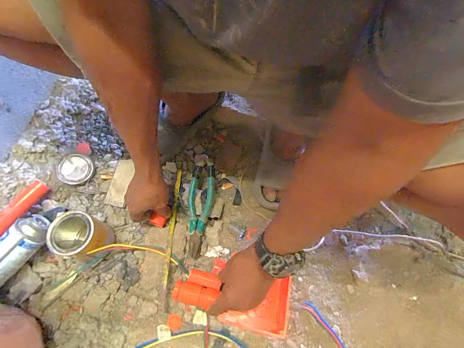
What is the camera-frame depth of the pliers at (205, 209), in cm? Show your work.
Edges: (213, 164), (191, 257)
Physical span across the view ≈ 21.5 cm
Span in pixels = √((213 - 191)² + (257 - 164)²) = 96 px
Focal length ≈ 250 px
Distance = focal length × physical span / span in pixels = 250 × 21.5 / 96 = 56.0 cm
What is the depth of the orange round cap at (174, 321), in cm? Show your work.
Edges: (174, 313), (174, 331)
Physical span across the view ≈ 3.5 cm
Span in pixels = 331 - 313 = 18 px
Distance = focal length × physical span / span in pixels = 250 × 3.5 / 18 = 48.6 cm
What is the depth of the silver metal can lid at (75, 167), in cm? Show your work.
Edges: (55, 169), (94, 169)
Physical span across the view ≈ 9.2 cm
Span in pixels = 94 - 55 = 39 px
Distance = focal length × physical span / span in pixels = 250 × 9.2 / 39 = 59.0 cm
